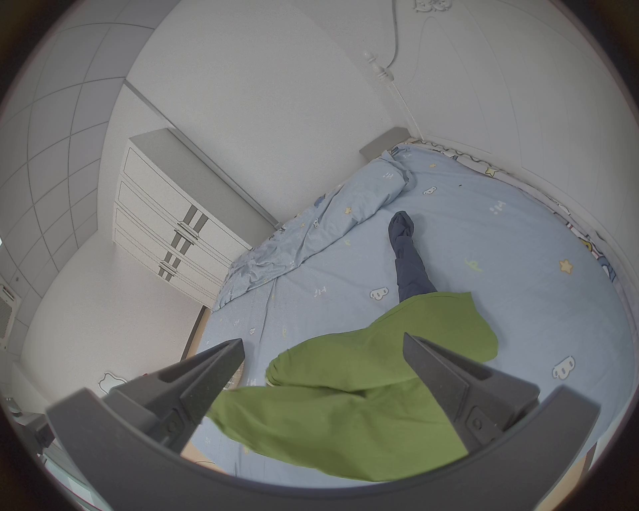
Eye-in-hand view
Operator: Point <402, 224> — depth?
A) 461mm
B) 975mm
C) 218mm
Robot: A)
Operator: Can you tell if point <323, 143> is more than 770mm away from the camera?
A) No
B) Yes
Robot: B)
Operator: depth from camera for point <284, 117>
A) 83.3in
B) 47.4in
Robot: B)
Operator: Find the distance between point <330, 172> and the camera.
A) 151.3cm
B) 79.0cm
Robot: A)
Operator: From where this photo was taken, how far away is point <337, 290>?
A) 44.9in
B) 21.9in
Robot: B)
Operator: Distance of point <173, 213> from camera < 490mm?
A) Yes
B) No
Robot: B)
